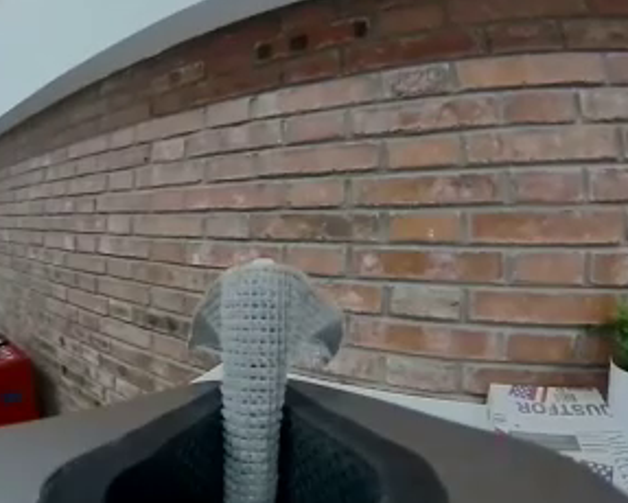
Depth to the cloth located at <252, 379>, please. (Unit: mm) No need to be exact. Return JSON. {"estimate_mm": 87}
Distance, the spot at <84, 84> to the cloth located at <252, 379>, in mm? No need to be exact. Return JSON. {"estimate_mm": 1035}
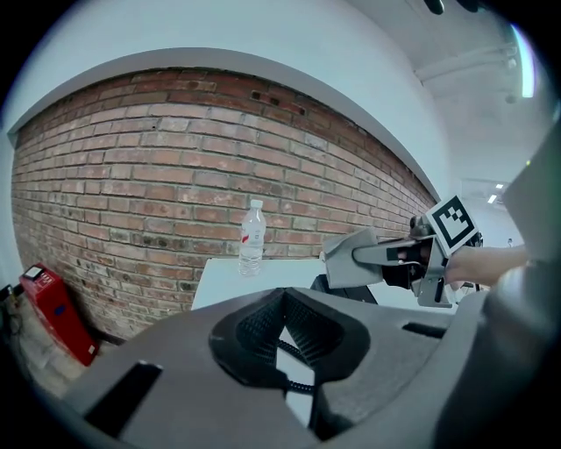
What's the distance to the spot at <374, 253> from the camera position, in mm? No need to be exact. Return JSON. {"estimate_mm": 181}
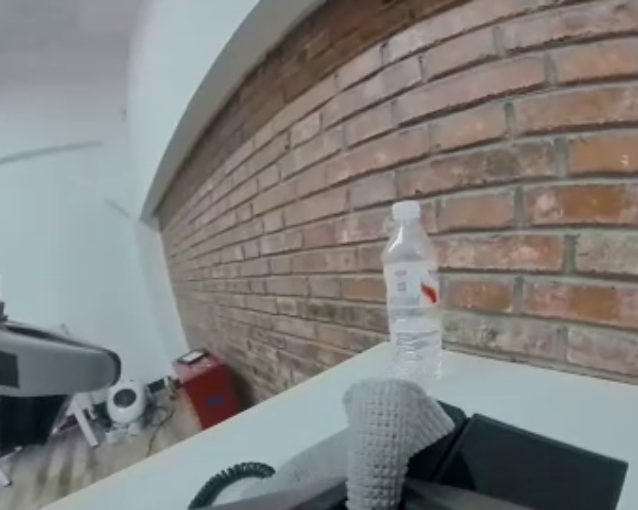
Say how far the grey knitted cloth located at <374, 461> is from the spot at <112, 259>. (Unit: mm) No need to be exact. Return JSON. {"estimate_mm": 2723}
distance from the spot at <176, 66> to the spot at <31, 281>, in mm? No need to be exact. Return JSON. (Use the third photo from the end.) {"estimate_mm": 1031}
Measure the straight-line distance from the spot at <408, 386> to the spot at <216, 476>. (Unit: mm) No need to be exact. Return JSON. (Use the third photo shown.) {"estimate_mm": 224}
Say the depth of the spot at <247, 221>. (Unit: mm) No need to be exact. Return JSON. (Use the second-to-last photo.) {"estimate_mm": 341}
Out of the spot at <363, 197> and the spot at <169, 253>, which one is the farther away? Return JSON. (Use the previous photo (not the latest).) {"estimate": "spot at <363, 197>"}
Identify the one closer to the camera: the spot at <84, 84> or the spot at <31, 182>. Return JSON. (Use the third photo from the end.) {"estimate": "spot at <84, 84>"}
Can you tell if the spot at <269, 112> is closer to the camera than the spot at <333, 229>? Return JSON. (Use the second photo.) {"estimate": true}
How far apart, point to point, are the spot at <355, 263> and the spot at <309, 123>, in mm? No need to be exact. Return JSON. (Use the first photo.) {"estimate_mm": 259}
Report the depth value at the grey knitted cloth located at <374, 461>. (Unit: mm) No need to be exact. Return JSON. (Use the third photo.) {"estimate_mm": 68}
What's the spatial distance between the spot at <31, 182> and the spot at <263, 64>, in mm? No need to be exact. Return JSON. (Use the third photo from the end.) {"estimate_mm": 1075}
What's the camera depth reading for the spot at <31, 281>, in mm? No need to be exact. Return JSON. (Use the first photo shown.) {"estimate_mm": 1014}
